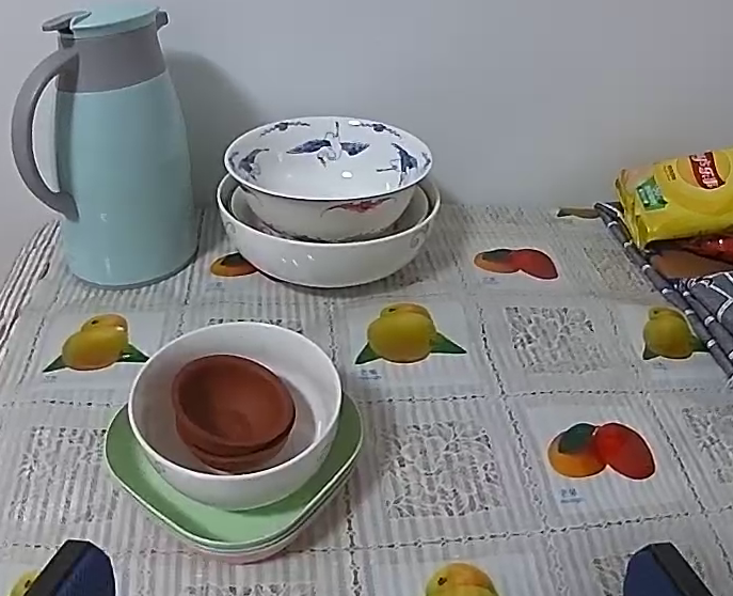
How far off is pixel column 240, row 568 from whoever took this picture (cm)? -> 34.8 cm
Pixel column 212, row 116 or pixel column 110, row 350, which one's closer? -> Pixel column 110, row 350
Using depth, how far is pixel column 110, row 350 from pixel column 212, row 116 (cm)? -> 26.9 cm
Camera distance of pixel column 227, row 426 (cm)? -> 37.2 cm
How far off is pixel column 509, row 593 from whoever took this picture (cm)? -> 34.5 cm
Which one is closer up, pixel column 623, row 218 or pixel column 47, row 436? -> Pixel column 47, row 436
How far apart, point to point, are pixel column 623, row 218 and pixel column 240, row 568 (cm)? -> 55.2 cm
